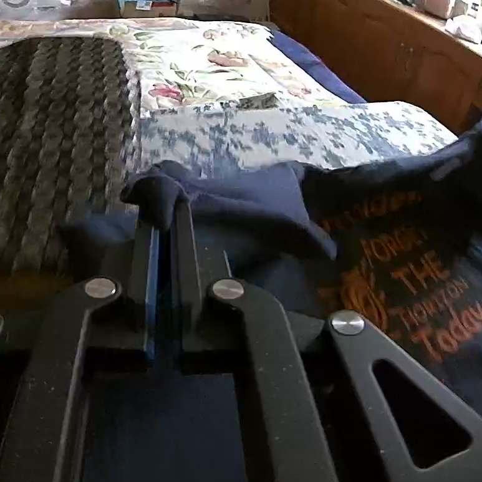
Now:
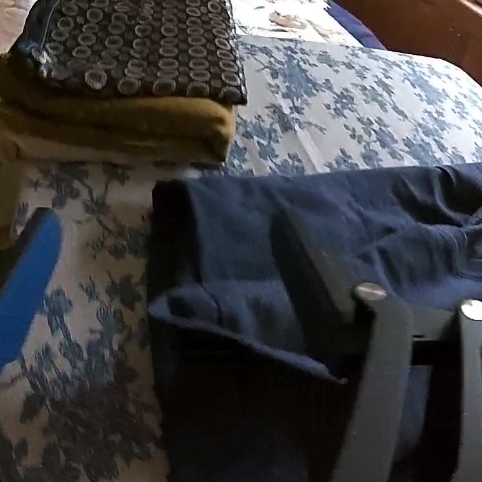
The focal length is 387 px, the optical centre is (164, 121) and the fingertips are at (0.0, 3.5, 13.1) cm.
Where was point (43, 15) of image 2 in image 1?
out of view
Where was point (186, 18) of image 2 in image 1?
[73, 130]
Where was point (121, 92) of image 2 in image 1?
out of view
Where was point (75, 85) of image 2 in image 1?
out of view
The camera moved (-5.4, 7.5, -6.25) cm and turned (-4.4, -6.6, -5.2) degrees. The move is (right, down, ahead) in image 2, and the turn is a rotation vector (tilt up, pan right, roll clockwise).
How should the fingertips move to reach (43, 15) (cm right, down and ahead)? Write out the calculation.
Match in image 1: out of view, so can't triangulate
Depth ≈ 32.7 cm
Right of the camera ≈ -10.9 cm
Down from the camera ≈ -9.5 cm
From the fingertips = (right, down, depth) - fingertips = (-10.9, -9.5, 32.7) - (0.0, 3.5, 13.1) = (-10.9, -13.0, 19.6) cm
Between the fingers? no
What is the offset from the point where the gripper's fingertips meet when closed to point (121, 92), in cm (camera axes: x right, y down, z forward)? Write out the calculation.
Match in image 1: out of view, so can't triangulate
Depth ≈ 24.7 cm
Right of the camera = (x - centre x) × depth / focal length = (121 - 164) × 24.7 / 387 = -2.7 cm
Down from the camera = (y - centre y) × depth / focal length = (92 - 121) × 24.7 / 387 = -1.9 cm
From the fingertips = (right, down, depth) - fingertips = (-2.7, -1.9, 24.7) - (0.0, 3.5, 13.1) = (-2.7, -5.4, 11.6) cm
Between the fingers? no
